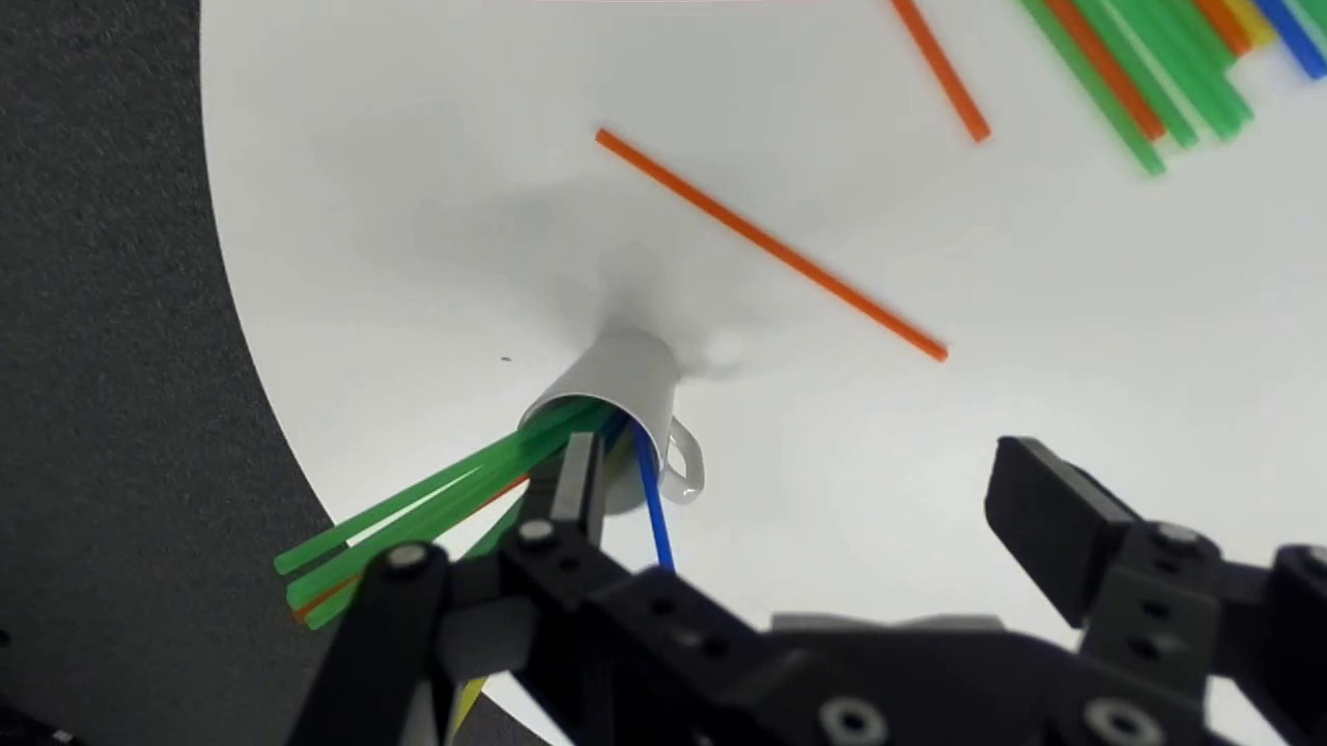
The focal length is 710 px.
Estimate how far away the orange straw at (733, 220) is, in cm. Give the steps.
Physical span ≈ 25.3 cm
Endpoints: (596, 133), (946, 356)
Span in pixels = √((946 − 596)² + (356 − 133)²) = 415 px
Distance = focal length × physical span / span in pixels = 710 × 25.3 / 415 = 43.3 cm
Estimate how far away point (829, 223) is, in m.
0.42
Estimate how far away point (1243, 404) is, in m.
0.42
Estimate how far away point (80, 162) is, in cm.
142.4
